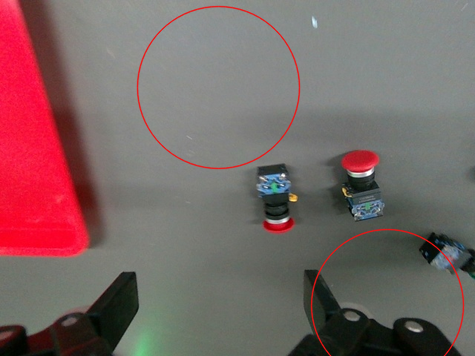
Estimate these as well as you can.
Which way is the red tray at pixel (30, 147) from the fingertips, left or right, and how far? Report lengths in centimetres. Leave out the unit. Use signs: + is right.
-24.2
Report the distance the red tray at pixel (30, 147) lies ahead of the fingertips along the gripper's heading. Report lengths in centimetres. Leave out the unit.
18.7
